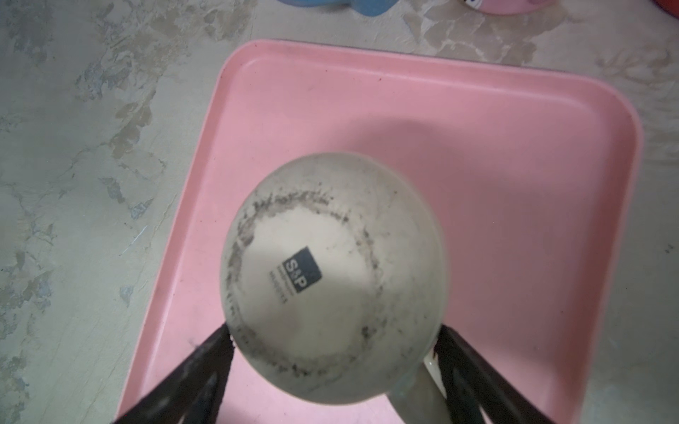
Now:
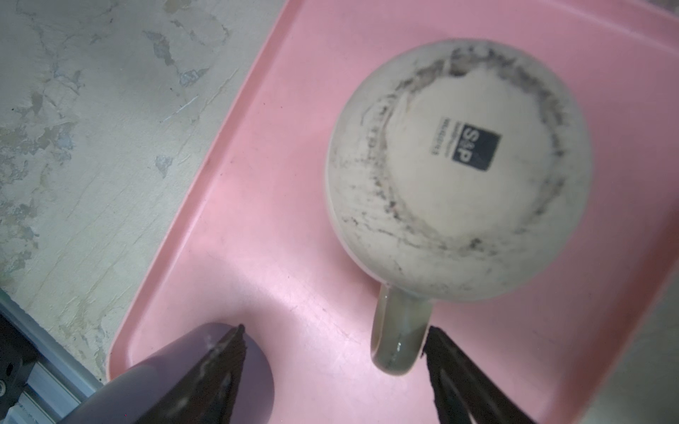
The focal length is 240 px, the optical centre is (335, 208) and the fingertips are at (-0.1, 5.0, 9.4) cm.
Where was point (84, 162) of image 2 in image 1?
[61, 306]
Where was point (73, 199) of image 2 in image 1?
[55, 343]
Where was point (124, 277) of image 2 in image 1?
[103, 413]
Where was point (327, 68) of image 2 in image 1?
[248, 178]
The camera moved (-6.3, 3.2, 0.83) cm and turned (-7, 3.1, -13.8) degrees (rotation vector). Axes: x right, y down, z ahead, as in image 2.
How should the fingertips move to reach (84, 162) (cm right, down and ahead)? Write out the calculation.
Same point in image 1: (61, 306)
Lens distortion: small
With the camera's turn undone = (61, 306) rotated by (7, -3.1, 13.8) degrees = (24, 208)
Shift in x = 24 - 84 = -60 px
Pixels from centre = 24 - 335 = -311 px
Depth = (focal length × move right - pixels from centre × move ahead) / shift = (240 × (-6.3) - (-311) × 0.83) / (-60) = (-1512 - (-258.13)) / (-60) = -1253.87 / (-60) = 20.9 cm
Right of the camera ≈ -22.0 cm
Down from the camera ≈ -3.8 cm
Offset = (right, down, depth) - fingertips = (-22.0, -3.8, 20.9) - (-0.1, 5.0, 9.4) = (-21.9, -8.8, 11.5) cm
Between the fingers? no
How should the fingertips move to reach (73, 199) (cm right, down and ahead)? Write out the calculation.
Same point in image 1: (55, 343)
Lens distortion: small
With the camera's turn undone = (55, 343) rotated by (7, -3.1, 13.8) degrees = (14, 243)
Shift in x = 14 - 73 = -59 px
Pixels from centre = 14 - 335 = -321 px
Depth = (focal length × move right - pixels from centre × move ahead) / shift = (240 × (-6.3) - (-321) × 0.83) / (-59) = (-1512 - (-266.43)) / (-59) = -1245.57 / (-59) = 21.1 cm
Right of the camera ≈ -23.2 cm
Down from the camera ≈ -0.8 cm
Offset = (right, down, depth) - fingertips = (-23.2, -0.8, 21.1) - (-0.1, 5.0, 9.4) = (-23.1, -5.8, 11.7) cm
Between the fingers? no
